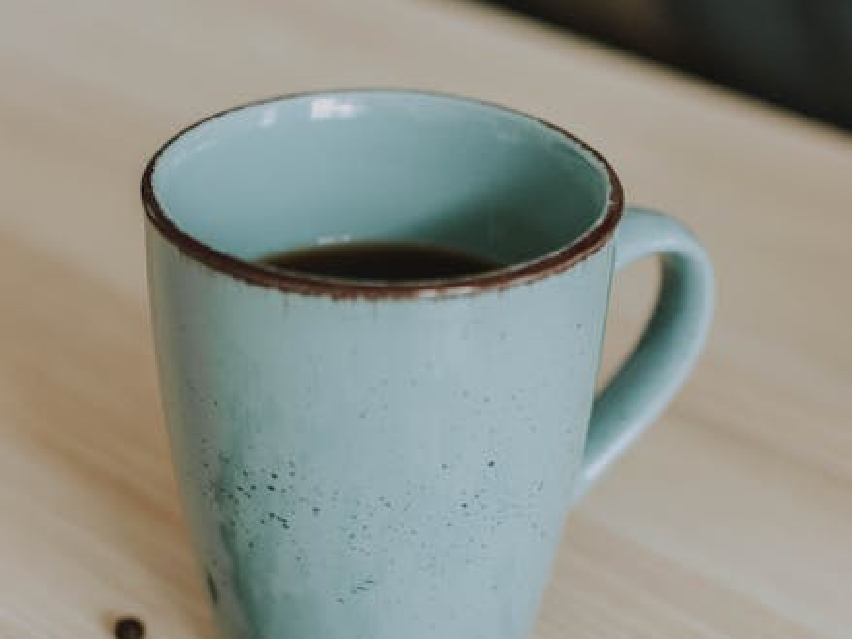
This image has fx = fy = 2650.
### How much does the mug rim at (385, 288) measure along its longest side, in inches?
Roughly 3.1in

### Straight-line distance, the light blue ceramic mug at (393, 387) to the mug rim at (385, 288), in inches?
Roughly 0.7in

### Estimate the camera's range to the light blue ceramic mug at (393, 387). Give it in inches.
Roughly 17.5in

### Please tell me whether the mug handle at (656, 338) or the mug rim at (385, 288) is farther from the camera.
The mug handle

